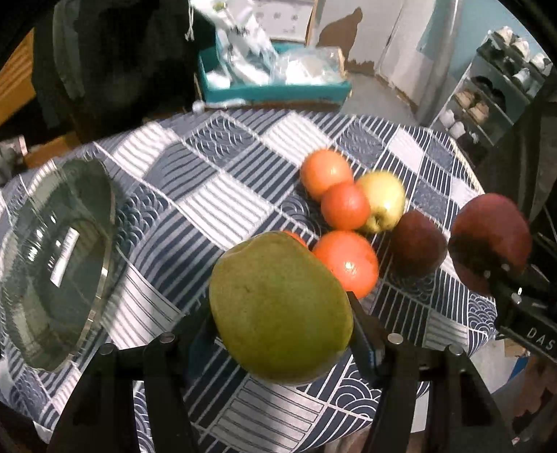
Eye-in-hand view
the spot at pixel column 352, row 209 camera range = 7in.
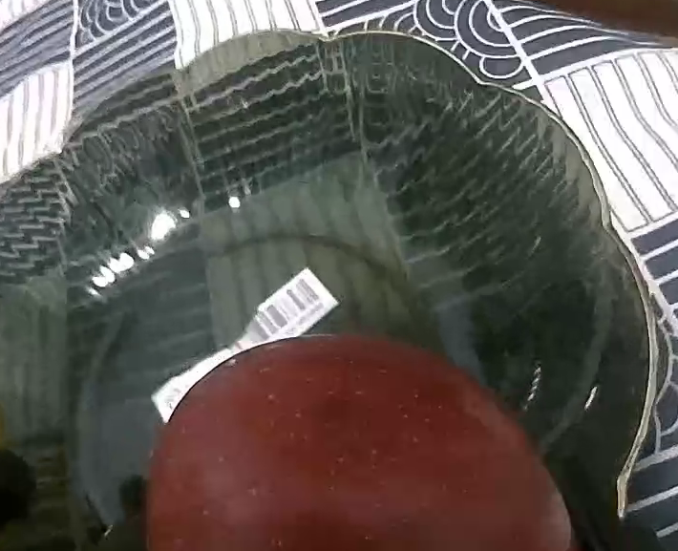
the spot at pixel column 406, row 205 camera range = 8in.
